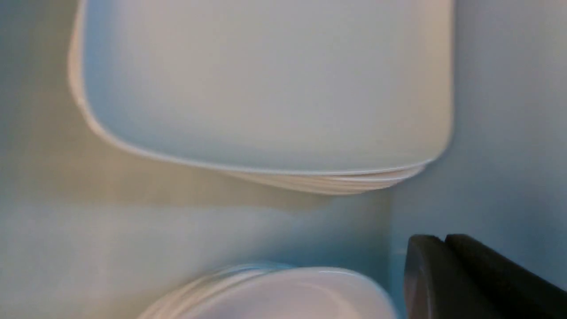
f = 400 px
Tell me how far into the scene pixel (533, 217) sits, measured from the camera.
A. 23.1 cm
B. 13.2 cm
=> A
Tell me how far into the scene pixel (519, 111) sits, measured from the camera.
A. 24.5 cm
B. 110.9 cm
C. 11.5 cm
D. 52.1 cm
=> A
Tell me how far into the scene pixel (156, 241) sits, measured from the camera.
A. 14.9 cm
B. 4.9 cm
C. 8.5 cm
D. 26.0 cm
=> D
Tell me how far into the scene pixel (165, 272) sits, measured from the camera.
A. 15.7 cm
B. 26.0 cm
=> B
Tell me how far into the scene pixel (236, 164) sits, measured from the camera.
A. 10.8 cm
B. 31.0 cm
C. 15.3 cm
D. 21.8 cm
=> D
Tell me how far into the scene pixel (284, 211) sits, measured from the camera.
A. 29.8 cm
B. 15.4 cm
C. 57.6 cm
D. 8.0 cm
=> A
